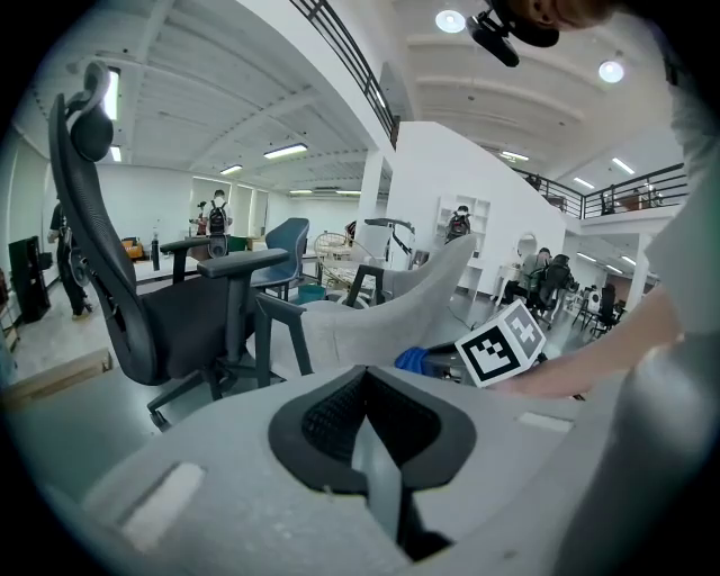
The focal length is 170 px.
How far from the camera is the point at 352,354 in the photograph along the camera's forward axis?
9.57 inches

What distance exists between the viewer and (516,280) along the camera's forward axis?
8.077 feet

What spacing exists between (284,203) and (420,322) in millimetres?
6080

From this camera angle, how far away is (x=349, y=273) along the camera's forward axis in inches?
47.44

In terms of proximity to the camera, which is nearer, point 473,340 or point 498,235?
point 473,340

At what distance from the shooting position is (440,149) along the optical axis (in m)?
2.836

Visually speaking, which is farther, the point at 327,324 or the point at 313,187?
the point at 313,187

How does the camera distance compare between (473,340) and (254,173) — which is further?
(254,173)

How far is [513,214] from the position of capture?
8.548 feet

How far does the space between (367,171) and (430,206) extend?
4.659 ft

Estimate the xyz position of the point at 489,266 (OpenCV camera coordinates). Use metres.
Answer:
(2.561, -0.375, 2.912)

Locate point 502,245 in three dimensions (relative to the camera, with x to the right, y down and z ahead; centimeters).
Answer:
(280.9, -78.0, 278.0)

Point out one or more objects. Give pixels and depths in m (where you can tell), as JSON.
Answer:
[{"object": "grey chair", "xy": [383, 311], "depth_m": 0.238}, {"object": "black chair", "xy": [129, 281]}, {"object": "blue cloth", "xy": [411, 358], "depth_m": 0.270}]

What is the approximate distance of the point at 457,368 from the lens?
0.650 ft

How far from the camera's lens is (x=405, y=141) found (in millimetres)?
3062

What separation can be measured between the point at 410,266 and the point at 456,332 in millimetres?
1635

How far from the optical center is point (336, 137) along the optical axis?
260.4 centimetres

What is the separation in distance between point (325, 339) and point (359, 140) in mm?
3688
